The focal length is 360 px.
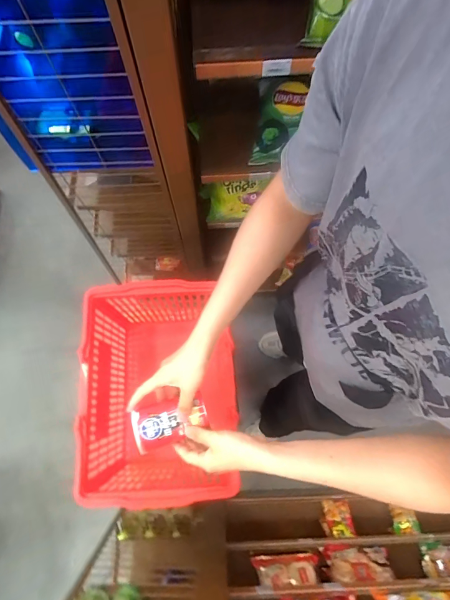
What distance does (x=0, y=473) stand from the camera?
1.61m

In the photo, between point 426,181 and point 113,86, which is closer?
point 426,181

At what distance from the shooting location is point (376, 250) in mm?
314

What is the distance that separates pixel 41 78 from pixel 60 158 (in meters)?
0.18

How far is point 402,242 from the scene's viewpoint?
0.913 ft

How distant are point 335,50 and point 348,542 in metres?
1.26

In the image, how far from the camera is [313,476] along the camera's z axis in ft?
1.47

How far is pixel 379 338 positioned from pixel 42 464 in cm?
168.8

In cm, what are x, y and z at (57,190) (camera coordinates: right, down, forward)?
(-35.5, -23.1, 75.0)

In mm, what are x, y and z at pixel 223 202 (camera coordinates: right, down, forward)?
(-4, -264, 961)

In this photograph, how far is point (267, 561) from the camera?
105.1 centimetres

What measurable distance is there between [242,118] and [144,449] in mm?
781

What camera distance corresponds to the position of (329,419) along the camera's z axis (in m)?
0.97

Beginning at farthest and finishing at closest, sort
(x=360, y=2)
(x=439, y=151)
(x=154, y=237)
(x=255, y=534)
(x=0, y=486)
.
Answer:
(x=0, y=486) > (x=255, y=534) > (x=154, y=237) > (x=360, y=2) > (x=439, y=151)

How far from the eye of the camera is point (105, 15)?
405 millimetres

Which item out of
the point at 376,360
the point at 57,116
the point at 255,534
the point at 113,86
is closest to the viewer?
the point at 376,360

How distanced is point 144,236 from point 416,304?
828 mm

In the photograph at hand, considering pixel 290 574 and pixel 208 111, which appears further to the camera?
pixel 290 574

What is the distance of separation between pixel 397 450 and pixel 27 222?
208.7 cm

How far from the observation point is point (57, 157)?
2.134 feet

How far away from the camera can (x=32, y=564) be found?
1507 millimetres

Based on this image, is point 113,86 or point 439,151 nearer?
point 439,151

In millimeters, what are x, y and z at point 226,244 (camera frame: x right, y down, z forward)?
(6, -209, 1327)
